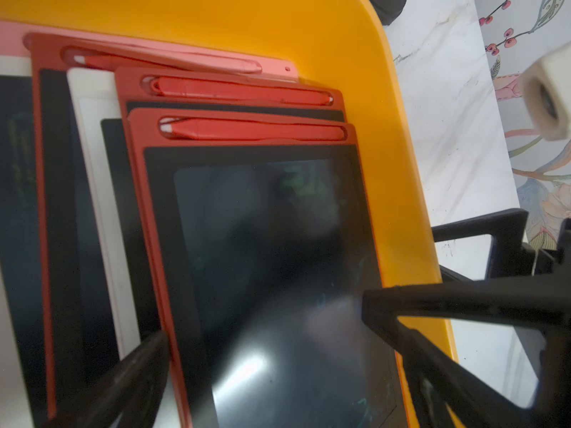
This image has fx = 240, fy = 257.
Is the point at (511, 203) farther from the camera than the point at (375, 184), or is it the other way around?
Measured from the camera, the farther of the point at (511, 203) and the point at (375, 184) is the point at (511, 203).
Estimate how far from the lens the point at (281, 194) is. Measure in millimetres.
The depth of the point at (281, 194) is 126 mm.
The point at (522, 133) vs the point at (146, 220): how much deeper into the scene is the first, in millimetres?
The point at (522, 133) is more remote from the camera than the point at (146, 220) by 382 mm.
which one closer to camera, the point at (507, 181) or the point at (403, 188)?
Checking the point at (507, 181) against the point at (403, 188), the one with less depth is the point at (403, 188).
